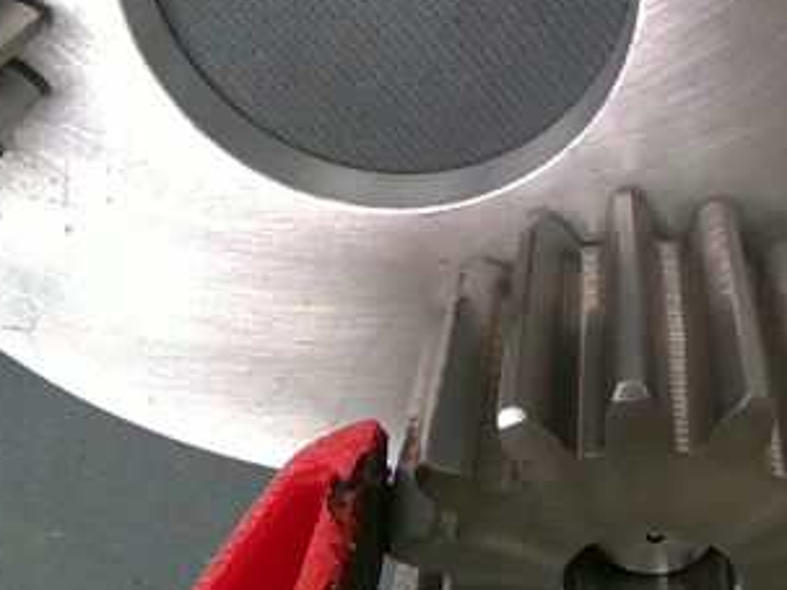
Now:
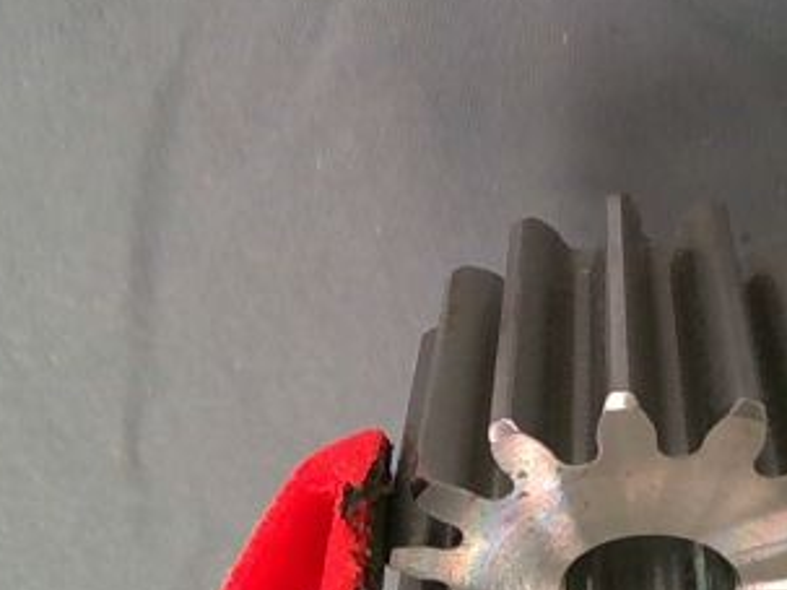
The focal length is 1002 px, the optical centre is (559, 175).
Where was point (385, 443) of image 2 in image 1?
on the gripper
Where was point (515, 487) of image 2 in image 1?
moved
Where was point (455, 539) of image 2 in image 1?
moved
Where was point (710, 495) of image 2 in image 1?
moved
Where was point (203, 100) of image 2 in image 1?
out of view
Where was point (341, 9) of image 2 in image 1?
out of view
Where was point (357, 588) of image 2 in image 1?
on the gripper
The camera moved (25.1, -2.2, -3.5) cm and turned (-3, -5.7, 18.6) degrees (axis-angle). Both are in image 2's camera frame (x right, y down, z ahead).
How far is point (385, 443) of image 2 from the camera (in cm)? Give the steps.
In image 1: it moves with the camera, so can't triangulate
Depth by eye: about 9.0 cm
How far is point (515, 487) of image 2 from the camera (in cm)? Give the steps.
In image 1: it moved, so can't triangulate
Depth by eye: about 8.3 cm
